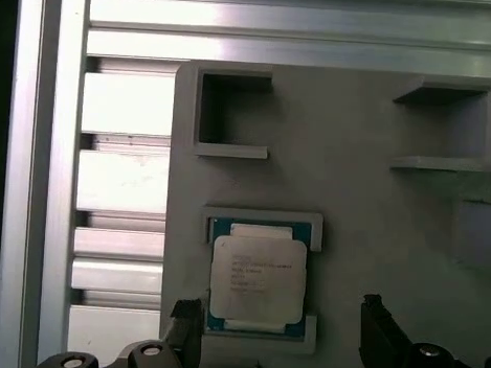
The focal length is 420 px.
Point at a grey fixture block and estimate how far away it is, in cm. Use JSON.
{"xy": [451, 115], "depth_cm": 19.8}
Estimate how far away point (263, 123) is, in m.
0.206
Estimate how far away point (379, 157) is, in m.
0.205
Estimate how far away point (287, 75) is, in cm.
20.7
